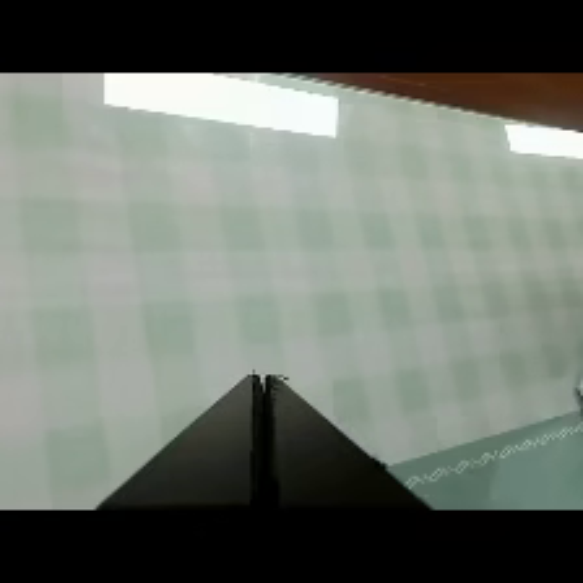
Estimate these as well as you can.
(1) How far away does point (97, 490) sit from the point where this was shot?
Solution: 39.2 cm
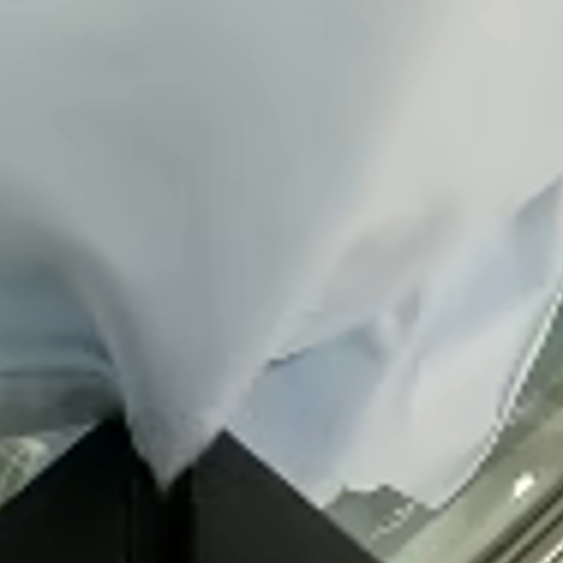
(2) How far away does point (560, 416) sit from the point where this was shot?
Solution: 56.5 cm
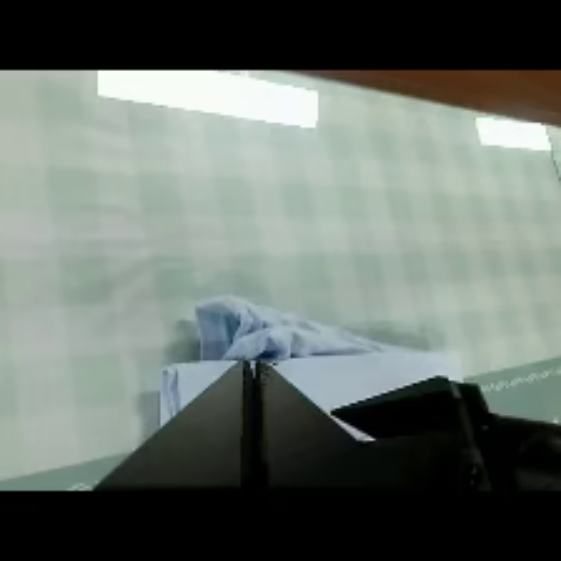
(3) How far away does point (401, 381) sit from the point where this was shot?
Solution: 61.8 cm
